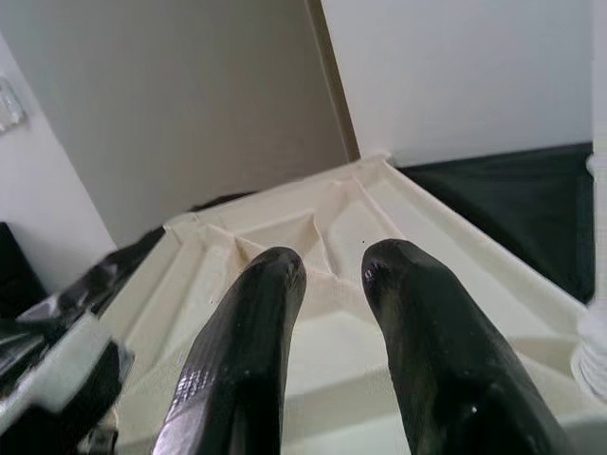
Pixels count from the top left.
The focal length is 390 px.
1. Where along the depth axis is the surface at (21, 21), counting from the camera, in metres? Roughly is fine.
0.91
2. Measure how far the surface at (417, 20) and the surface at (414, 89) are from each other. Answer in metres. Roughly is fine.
0.09
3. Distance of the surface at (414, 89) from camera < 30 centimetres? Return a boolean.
false
